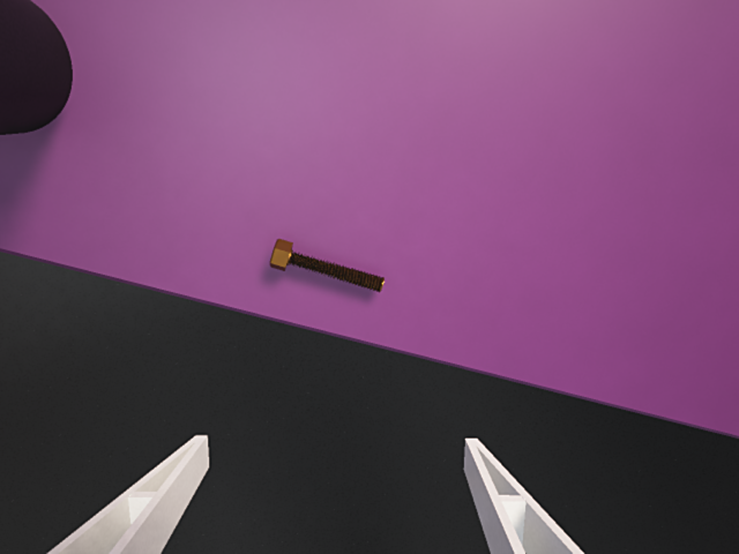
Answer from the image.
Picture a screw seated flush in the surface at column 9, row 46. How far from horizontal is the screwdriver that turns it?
4°

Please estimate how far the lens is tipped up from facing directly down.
16°

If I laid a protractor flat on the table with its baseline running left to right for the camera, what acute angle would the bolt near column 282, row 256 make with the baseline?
18°

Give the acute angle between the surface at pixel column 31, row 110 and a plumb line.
5°

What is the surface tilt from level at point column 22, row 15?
85°

